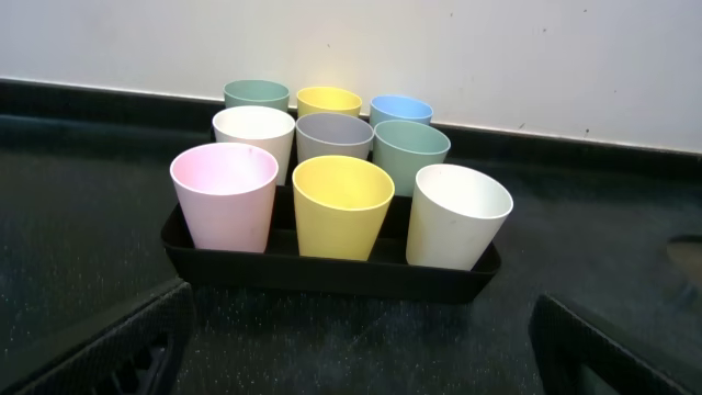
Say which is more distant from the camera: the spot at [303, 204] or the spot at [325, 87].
spot at [325, 87]
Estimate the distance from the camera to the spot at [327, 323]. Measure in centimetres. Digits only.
26.7
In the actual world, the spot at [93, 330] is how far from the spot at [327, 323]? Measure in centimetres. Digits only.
21.4
